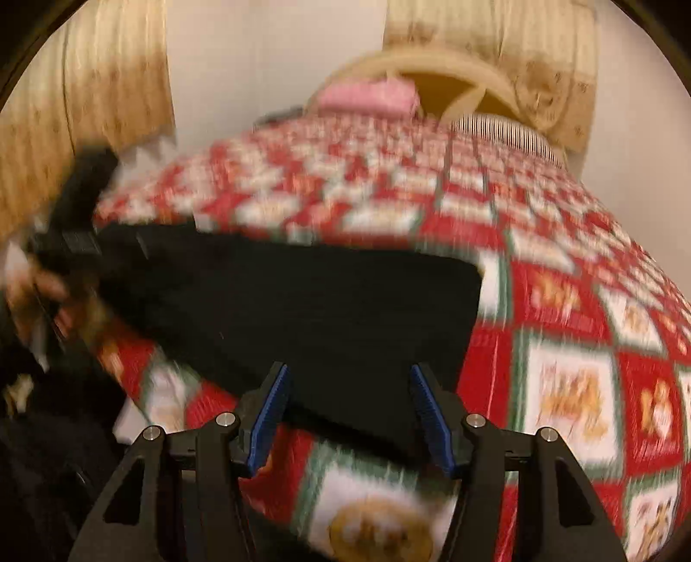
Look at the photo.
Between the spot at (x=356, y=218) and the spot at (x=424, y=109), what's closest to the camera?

The spot at (x=356, y=218).

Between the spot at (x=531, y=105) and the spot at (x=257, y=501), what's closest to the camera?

The spot at (x=257, y=501).

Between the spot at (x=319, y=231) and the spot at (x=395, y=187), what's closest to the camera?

The spot at (x=319, y=231).

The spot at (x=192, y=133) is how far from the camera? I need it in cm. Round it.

Around 126 cm.

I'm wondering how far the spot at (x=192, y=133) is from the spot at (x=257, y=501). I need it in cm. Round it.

Around 190 cm.

